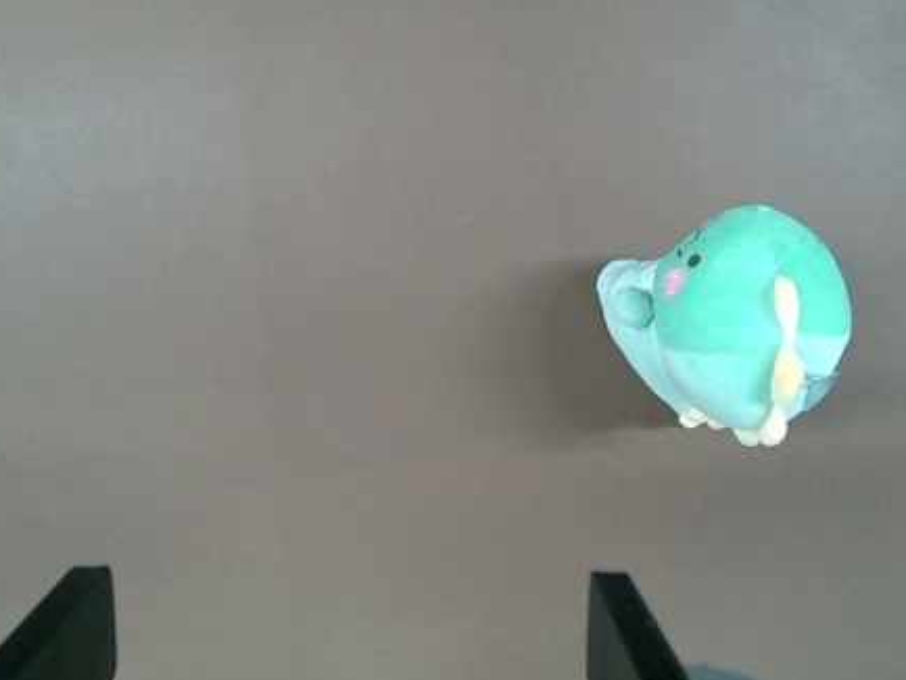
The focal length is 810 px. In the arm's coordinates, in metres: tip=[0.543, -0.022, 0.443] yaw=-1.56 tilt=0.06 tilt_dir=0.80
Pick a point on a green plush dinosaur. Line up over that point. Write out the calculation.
Green plush dinosaur: at (733, 324)
Going straight down, the gripper lands at: (419, 334)
Error right in the image ≈ 0.172 m
Error up in the image ≈ 0.025 m
Image right, in the arm's axes = (cos(yaw), sin(yaw)) = (cos(-1.56), sin(-1.56)) = (0.011, -1.000)
Image up, in the arm's axes = (-sin(yaw), cos(yaw)) = (1.000, 0.011)
Move = error right · image right + error up · image up = 0.172 · (0.011, -1.000) + 0.025 · (1.000, 0.011) = (0.027, -0.172) m
Target = tip + move = (0.543, -0.022) + (0.027, -0.172) = (0.570, -0.194) m
Length of the move = √(0.027² + (-0.172)²) = 0.174 m
Lined up before the move (within 0.02 m)? 0.174 ≥ 0.02, so no
